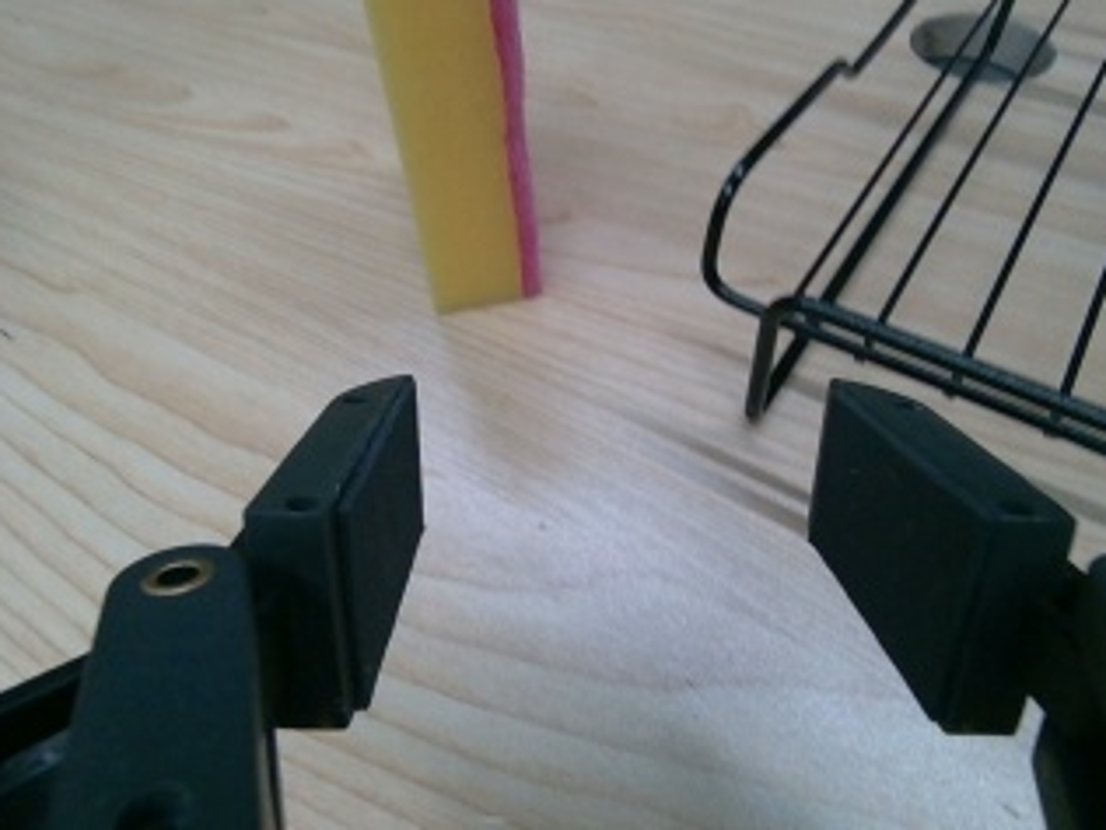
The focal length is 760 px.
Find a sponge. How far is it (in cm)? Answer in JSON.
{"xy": [446, 33], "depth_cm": 14.9}
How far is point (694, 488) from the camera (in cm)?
17.5
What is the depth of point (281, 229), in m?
0.24
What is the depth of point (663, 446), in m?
0.18
